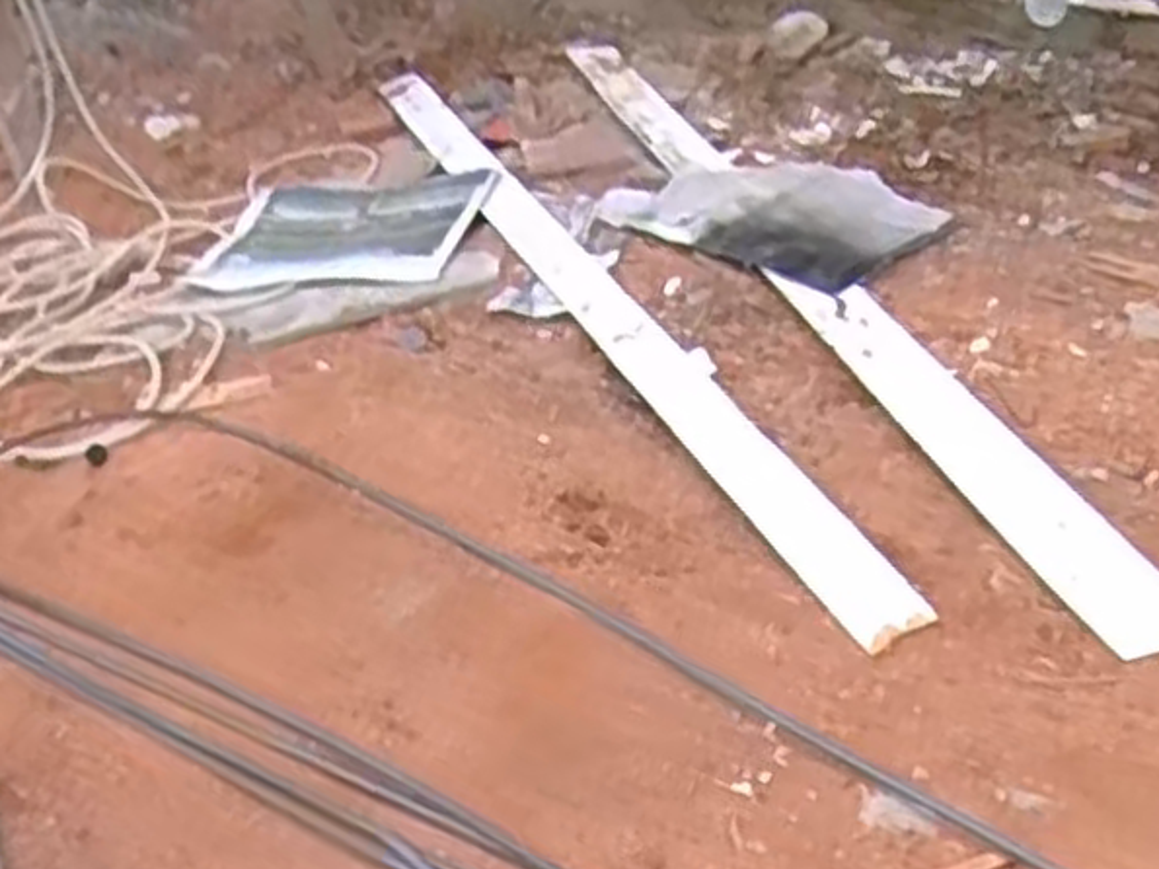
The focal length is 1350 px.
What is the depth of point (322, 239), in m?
1.732
